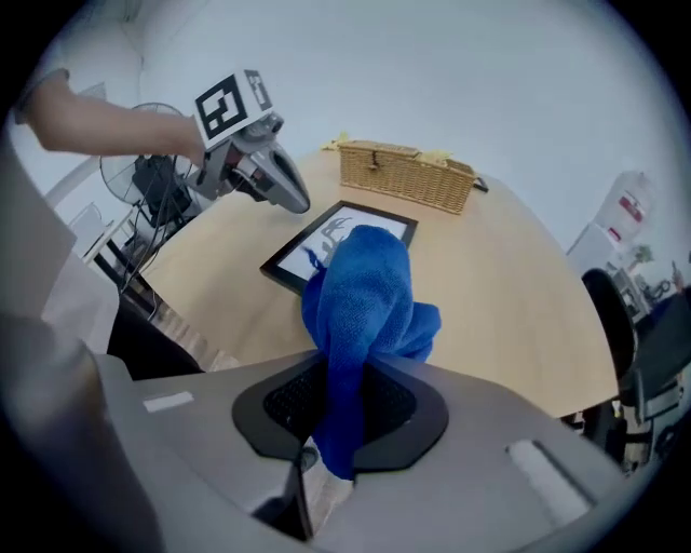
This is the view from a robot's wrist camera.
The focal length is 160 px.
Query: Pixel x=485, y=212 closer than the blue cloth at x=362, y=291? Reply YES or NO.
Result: NO
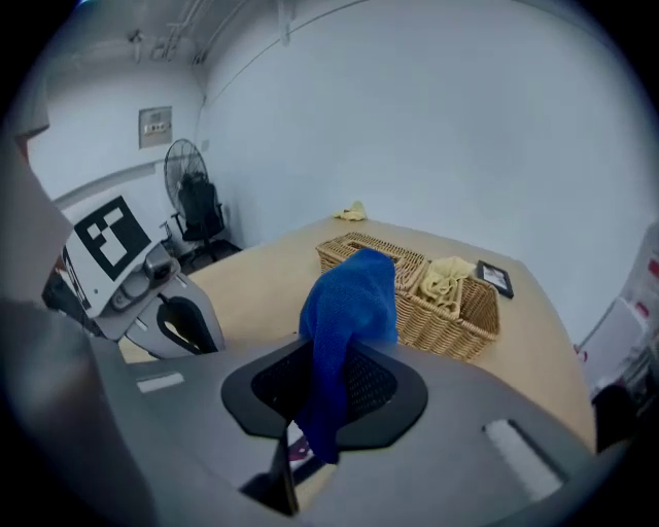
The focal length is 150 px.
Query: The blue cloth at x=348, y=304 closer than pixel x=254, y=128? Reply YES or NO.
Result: YES
